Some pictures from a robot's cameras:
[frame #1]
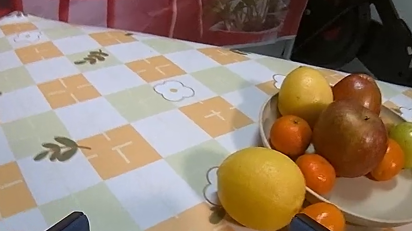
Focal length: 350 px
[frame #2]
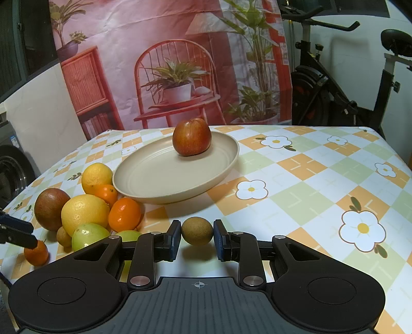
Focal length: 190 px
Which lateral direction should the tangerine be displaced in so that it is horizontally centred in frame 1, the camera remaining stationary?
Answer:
left
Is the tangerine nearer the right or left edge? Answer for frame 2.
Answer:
left
